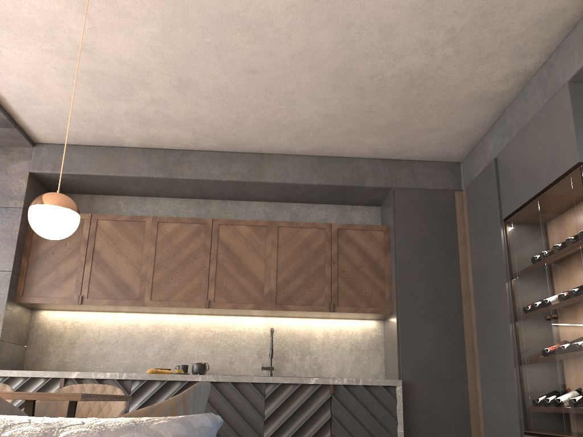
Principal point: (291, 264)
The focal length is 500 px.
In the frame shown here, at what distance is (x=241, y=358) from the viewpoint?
479 centimetres

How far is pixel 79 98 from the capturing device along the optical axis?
4.01 metres

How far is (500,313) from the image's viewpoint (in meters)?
3.94

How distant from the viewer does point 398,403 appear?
4176mm

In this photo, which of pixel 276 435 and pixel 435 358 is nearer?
pixel 276 435

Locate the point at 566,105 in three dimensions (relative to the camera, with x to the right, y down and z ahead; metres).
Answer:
(1.75, -1.01, 3.19)

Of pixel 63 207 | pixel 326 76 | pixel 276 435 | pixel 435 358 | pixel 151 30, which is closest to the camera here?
pixel 63 207

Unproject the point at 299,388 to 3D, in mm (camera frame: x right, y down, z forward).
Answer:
(69, 1031, 4186)

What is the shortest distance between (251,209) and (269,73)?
1.76 meters

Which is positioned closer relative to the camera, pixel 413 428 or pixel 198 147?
pixel 413 428

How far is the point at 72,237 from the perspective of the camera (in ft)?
15.3

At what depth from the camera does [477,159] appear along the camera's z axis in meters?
4.55

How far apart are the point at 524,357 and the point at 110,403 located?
284cm

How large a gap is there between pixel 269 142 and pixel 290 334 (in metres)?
1.83

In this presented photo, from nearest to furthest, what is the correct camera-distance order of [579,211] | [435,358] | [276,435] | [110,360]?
1. [579,211]
2. [276,435]
3. [435,358]
4. [110,360]

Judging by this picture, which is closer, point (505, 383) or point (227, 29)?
point (227, 29)

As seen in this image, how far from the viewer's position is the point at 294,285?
4652mm

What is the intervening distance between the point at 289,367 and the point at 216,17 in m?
3.06

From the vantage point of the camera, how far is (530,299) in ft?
11.7

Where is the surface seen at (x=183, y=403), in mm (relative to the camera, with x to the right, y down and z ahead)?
(-448, 576, 2079)

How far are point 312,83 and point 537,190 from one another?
5.86 feet

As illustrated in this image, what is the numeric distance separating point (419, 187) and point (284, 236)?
1.37m

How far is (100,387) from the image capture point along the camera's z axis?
3059 mm
